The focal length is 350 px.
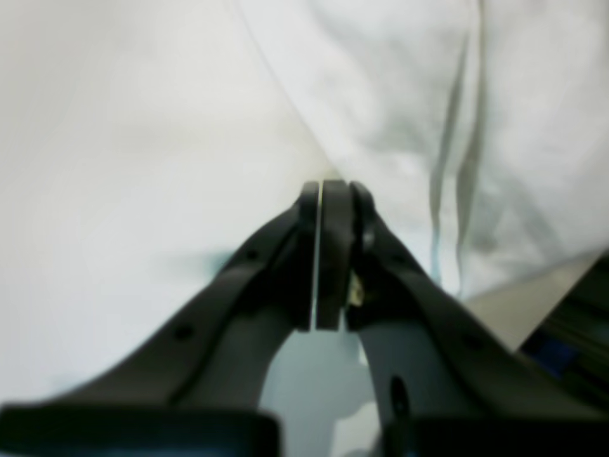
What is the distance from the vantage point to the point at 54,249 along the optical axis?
0.132m

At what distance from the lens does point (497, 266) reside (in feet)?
0.532

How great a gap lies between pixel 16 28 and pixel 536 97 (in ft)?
0.655

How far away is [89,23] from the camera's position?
0.116 meters

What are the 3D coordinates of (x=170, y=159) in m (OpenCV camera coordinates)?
(-0.048, -0.025, 0.130)

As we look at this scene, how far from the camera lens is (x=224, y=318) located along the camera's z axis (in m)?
0.068

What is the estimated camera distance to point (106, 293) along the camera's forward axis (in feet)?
0.453

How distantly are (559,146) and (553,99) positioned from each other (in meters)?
0.022

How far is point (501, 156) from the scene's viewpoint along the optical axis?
0.499 ft

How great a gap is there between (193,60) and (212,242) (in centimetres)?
6.6

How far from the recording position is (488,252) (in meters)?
0.160

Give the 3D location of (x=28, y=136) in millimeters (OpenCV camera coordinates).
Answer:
(-92, -31, 122)

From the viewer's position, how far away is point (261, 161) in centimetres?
13.5

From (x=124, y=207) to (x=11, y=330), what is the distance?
6.4cm

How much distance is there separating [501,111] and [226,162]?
0.122m

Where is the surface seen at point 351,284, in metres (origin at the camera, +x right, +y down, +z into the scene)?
(0.014, 0.016, 0.099)

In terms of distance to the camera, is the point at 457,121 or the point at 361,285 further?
the point at 457,121

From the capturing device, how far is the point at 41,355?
0.140 metres

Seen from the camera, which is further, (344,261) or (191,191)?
(191,191)
